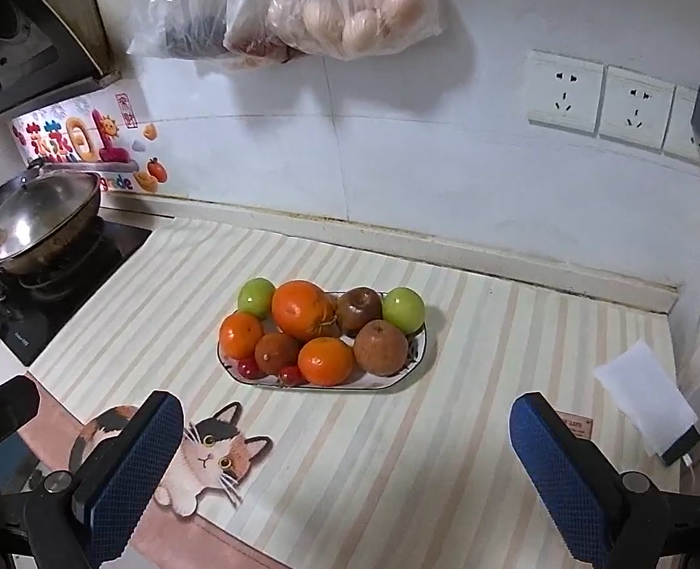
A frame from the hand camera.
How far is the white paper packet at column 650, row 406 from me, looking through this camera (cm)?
I'd say 39 cm.
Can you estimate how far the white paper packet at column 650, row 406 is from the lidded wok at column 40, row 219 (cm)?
103 cm
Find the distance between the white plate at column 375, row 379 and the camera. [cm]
It's 48 cm away.
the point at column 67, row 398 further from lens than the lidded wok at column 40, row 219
no
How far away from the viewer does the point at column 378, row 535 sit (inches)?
Looks like 14 in.
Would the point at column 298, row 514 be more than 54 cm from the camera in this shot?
no
